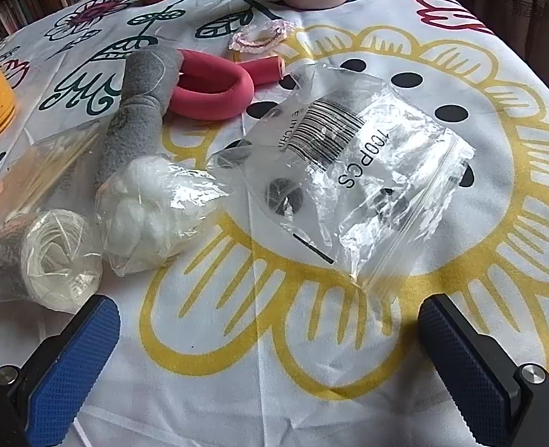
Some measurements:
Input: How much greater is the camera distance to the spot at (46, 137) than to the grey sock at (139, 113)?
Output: 1.7in.
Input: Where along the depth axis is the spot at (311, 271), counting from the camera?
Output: 5.2in.
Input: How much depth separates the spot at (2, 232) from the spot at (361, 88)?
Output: 1.5in.
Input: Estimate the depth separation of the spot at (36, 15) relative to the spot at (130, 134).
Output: 41.1in.
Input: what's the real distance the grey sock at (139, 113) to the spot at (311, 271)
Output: 4.4in.
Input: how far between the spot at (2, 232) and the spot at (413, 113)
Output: 7.4in.
